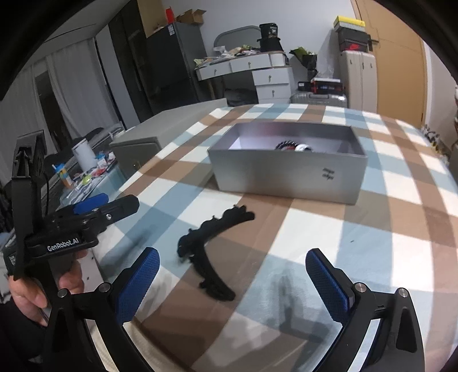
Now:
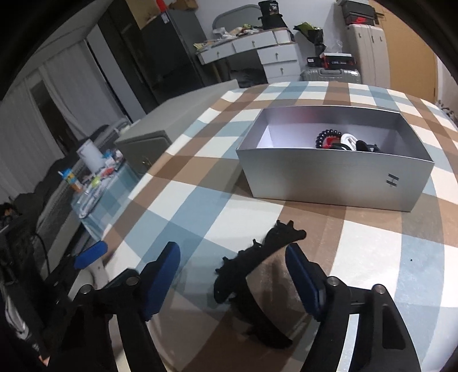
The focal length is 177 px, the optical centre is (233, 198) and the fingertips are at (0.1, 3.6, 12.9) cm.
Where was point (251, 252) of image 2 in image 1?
[209, 224]
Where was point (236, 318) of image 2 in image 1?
[193, 275]
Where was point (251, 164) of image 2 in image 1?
[218, 161]
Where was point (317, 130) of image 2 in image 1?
[278, 141]
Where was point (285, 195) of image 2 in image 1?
[244, 188]
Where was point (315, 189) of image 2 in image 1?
[268, 183]
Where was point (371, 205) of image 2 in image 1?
[316, 197]
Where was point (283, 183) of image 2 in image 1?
[243, 178]
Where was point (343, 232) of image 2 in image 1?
[287, 216]
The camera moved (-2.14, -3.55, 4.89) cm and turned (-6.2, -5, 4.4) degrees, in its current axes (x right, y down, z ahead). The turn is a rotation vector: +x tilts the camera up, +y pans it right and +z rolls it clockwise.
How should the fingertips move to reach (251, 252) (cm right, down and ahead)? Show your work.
In image 1: (209, 224)
Lens distortion: small
Without the rotation = (209, 224) rotated by (6.2, 5, -4.4) degrees = (226, 206)
Shift in y = 206 - 252 = -46 px
Pixels from centre = 206 - 198 = 8 px
Depth = (focal length × move down - pixels from centre × move ahead) / shift = (177 × (-3.55) - 8 × 4.89) / (-46) = (-628.35 - 39.12) / (-46) = -667.47 / (-46) = 14.5 cm
Right of the camera ≈ 1.5 cm
Down from the camera ≈ 4.6 cm
Offset = (right, down, depth) - fingertips = (1.5, 4.6, 14.5) - (0.1, 3.6, 12.9) = (1.4, 1.0, 1.6) cm
Between the fingers? maybe
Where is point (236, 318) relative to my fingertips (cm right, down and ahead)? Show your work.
In image 1: (193, 275)
Lens distortion: too large to triangulate
Depth ≈ 11.6 cm
Right of the camera ≈ 0.2 cm
Down from the camera ≈ 9.5 cm
Offset = (right, down, depth) - fingertips = (0.2, 9.5, 11.6) - (0.1, 3.6, 12.9) = (0.1, 5.9, -1.3) cm
Between the fingers? no
